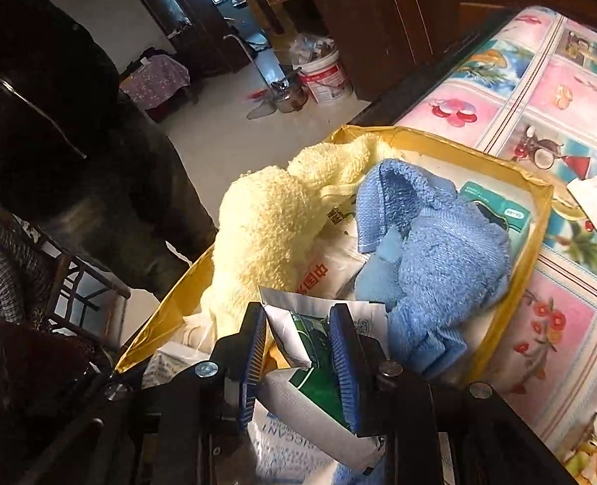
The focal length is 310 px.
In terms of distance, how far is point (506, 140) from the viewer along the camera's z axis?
21.0cm

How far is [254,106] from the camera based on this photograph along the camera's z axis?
228.2 centimetres

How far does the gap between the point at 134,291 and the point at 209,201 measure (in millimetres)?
723

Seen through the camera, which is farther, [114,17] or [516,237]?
[114,17]

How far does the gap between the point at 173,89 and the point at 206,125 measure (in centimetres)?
101.1

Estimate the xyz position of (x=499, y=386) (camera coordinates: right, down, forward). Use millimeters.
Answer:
(112, 81, 130)

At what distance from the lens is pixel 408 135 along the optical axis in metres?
0.21

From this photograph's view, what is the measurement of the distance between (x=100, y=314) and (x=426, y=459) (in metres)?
2.03

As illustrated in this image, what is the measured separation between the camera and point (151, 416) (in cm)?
6.4

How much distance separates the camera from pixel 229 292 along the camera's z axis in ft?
0.46

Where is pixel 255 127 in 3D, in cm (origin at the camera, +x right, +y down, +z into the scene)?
(-30.3, -81.6, 205.1)

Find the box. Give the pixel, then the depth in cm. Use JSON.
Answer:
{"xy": [530, 189], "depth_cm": 14.6}

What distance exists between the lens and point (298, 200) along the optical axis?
161 mm

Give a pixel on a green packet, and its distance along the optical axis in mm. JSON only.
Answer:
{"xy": [317, 361], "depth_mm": 112}

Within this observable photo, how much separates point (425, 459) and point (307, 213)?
5.32 inches

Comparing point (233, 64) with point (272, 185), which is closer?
point (272, 185)

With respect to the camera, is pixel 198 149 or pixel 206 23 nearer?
pixel 198 149

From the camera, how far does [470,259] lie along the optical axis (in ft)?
0.39

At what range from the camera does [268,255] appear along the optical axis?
144mm
